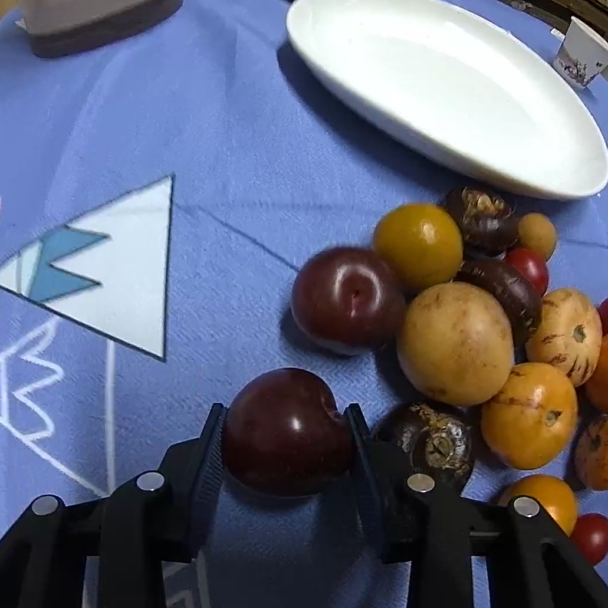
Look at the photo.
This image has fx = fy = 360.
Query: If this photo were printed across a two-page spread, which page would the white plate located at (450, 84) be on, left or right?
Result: Right.
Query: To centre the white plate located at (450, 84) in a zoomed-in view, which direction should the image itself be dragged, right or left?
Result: Left.
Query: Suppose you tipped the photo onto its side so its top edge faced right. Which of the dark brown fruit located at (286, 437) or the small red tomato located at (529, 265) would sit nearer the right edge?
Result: The small red tomato.
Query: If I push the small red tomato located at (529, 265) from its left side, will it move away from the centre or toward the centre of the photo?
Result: Away from the centre.
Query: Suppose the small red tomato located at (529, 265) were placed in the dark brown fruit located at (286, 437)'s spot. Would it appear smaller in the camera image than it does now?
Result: No.
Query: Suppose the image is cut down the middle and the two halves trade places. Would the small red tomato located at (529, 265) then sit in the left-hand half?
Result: Yes.
